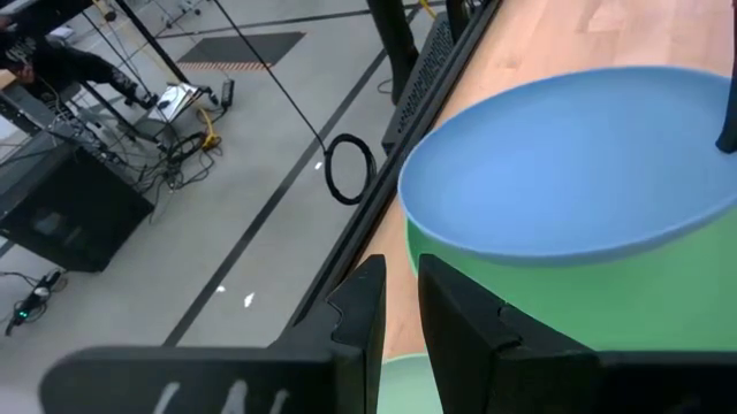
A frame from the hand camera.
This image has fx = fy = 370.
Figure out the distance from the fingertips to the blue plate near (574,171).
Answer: 17.9 cm
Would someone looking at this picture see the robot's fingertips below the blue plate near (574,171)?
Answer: yes
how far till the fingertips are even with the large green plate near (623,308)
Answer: 9.7 cm
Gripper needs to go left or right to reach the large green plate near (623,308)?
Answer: right
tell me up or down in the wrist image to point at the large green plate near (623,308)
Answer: down
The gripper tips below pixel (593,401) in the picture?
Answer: no
